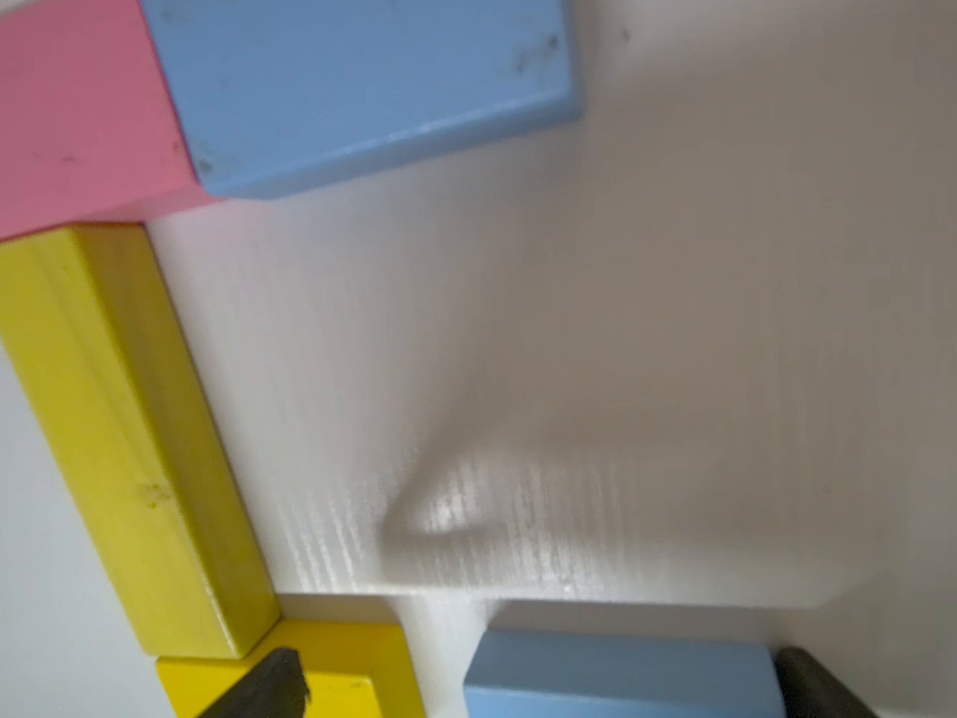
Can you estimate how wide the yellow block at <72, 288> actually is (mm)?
33 millimetres
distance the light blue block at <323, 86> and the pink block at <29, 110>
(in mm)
52 millimetres
